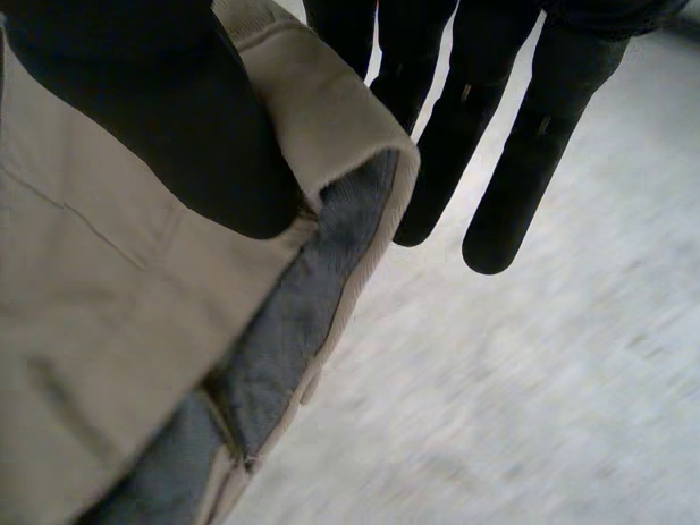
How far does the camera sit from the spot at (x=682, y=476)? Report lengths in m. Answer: 0.49 m
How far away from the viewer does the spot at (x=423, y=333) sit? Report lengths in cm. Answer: 57 cm
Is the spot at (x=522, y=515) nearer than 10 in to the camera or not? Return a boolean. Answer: false
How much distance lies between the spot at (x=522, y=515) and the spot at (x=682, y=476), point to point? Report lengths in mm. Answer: 186 mm
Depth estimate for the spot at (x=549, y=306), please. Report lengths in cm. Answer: 59 cm
